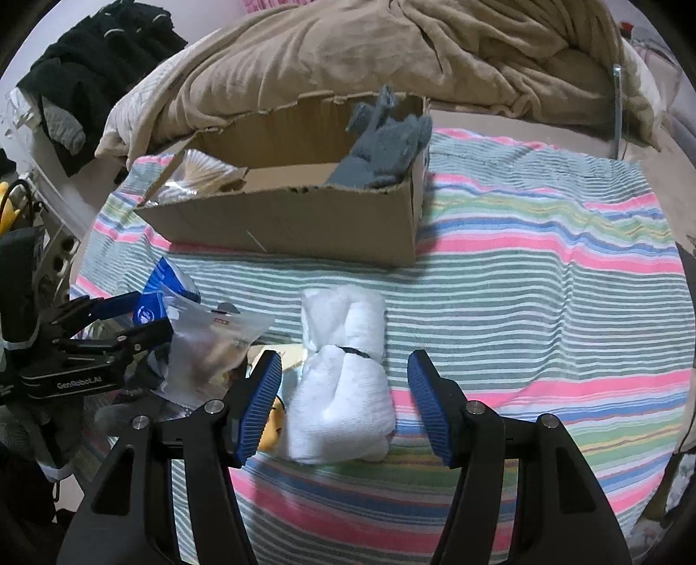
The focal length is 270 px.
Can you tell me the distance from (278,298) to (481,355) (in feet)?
0.425

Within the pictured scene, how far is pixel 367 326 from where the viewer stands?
4.83 inches

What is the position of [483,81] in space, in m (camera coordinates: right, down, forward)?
(0.204, -0.297, 0.264)

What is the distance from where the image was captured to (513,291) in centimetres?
13.2

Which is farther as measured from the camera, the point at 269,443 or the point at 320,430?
the point at 269,443

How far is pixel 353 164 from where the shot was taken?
16.6 cm

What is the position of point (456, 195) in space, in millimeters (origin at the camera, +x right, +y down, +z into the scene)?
(86, -68, 182)

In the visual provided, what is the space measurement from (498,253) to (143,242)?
338 millimetres

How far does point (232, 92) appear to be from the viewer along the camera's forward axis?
391 millimetres

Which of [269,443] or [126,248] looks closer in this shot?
[269,443]

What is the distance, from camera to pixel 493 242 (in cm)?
14.8

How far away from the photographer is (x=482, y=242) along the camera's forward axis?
0.496ft

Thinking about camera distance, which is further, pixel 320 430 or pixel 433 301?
pixel 433 301

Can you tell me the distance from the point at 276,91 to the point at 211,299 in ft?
1.331

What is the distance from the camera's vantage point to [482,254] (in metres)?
0.148

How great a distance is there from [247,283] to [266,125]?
0.158 m

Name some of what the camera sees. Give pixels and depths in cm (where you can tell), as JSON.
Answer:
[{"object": "striped cloth", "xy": [544, 278], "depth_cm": 12.8}, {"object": "box", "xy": [305, 217], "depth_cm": 14.3}, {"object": "yellow cartoon packet", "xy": [272, 424]}, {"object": "bunched tan blanket", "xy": [370, 48]}, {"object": "clear plastic bag", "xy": [209, 343]}]

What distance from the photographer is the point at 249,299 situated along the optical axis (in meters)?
0.180
